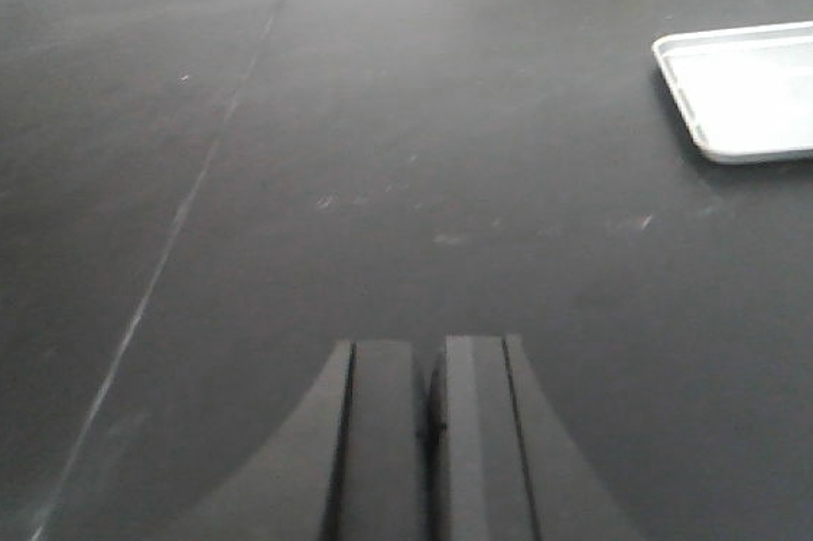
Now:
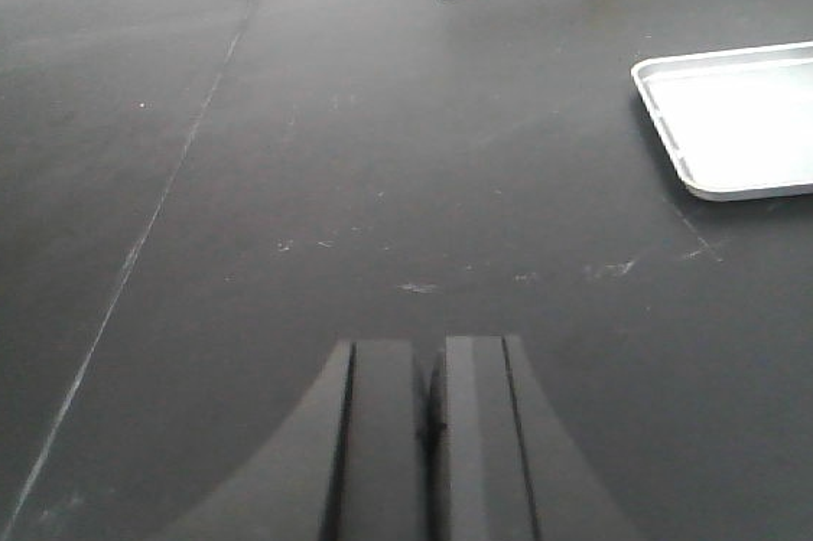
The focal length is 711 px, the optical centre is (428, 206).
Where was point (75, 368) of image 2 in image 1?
[136, 305]
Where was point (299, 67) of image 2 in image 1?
[333, 43]
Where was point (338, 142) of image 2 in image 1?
[372, 111]
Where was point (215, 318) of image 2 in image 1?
[262, 263]
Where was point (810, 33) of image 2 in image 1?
out of view
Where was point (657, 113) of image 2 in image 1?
[676, 85]
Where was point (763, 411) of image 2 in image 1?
[767, 345]
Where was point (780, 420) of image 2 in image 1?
[782, 352]
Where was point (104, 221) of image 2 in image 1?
[155, 180]
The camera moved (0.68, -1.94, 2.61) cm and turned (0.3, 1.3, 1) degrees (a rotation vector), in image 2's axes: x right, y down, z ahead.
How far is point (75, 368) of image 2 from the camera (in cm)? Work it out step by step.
Match in image 1: (136, 305)
Lens distortion: small
With the camera's turn undone = (136, 305) rotated by (-0.3, -1.3, -1) degrees = (119, 315)
Disparity in y = 315 - 368 = -53 px
Pixels from centre = 315 - 206 = 109 px
Depth = (focal length * move down - pixels from centre * move ahead) / disparity = (711 * (-1.94) - 109 * 2.61) / (-53) = (-1379.34 - 284.49) / (-53) = -1663.83 / (-53) = 31.4 cm
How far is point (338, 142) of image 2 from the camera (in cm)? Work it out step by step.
Match in image 1: (372, 111)
Lens distortion: small
With the camera's turn undone = (372, 111) rotated by (-0.3, -1.3, -1) degrees = (354, 116)
Disparity in y = 116 - 142 = -26 px
Pixels from centre = 116 - 206 = -90 px
Depth = (focal length * move down - pixels from centre * move ahead) / disparity = (711 * (-1.94) - (-90) * 2.61) / (-26) = (-1379.34 - (-234.9)) / (-26) = -1144.44 / (-26) = 44.0 cm
